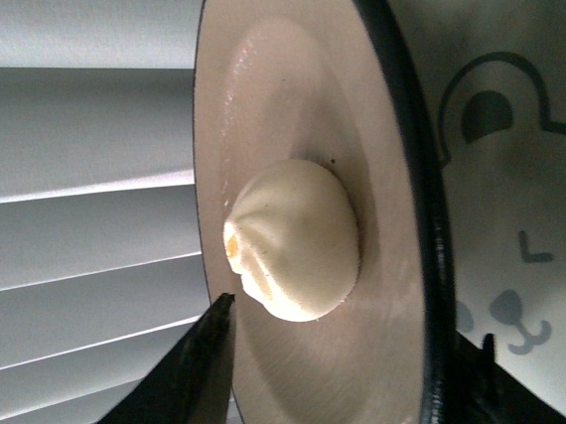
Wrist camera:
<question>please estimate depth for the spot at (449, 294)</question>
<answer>6.5 cm</answer>
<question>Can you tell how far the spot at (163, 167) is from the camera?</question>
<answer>32.6 cm</answer>
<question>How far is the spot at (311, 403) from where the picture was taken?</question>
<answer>16.4 cm</answer>
